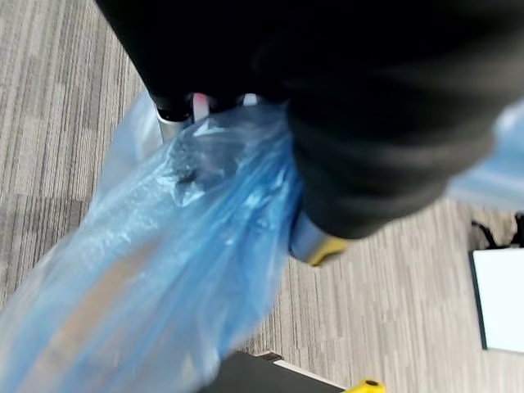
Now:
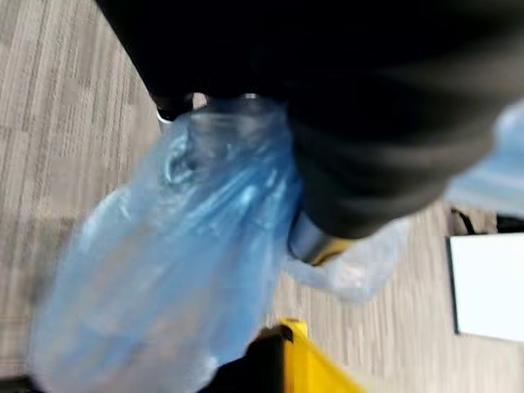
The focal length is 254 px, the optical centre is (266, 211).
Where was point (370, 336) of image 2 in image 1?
[404, 358]
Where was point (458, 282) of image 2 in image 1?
[483, 296]
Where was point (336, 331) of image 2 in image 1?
[374, 356]
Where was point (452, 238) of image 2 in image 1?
[474, 253]
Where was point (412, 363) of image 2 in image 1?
[444, 381]
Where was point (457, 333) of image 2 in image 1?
[485, 349]
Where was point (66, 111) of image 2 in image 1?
hidden
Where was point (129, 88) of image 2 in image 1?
hidden
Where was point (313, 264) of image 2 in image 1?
on the gripper
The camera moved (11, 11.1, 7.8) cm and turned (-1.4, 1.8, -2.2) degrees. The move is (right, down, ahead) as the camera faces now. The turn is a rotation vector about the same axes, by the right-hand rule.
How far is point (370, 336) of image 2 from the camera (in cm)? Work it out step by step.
In image 1: (404, 358)
Lens distortion: small
Without the rotation = (404, 358) rotated by (1.4, -1.8, 2.2) degrees = (387, 352)
Disparity in x = 387 - 370 = 17 px
Pixels from centre = 387 - 266 = 121 px
Depth = (focal length × move right - pixels from centre × move ahead) / disparity = (254 × 11 - 121 × 7.8) / 17 = (2794 - 943.8) / 17 = 1850.2 / 17 = 108.8 cm
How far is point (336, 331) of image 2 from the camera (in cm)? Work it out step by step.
In image 1: (374, 356)
Lens distortion: small
Without the rotation = (374, 356) rotated by (1.4, -1.8, 2.2) degrees = (358, 350)
Disparity in x = 358 - 336 = 22 px
Pixels from centre = 358 - 266 = 92 px
Depth = (focal length × move right - pixels from centre × move ahead) / disparity = (254 × 11 - 92 × 7.8) / 22 = (2794 - 717.6) / 22 = 2076.4 / 22 = 94.4 cm
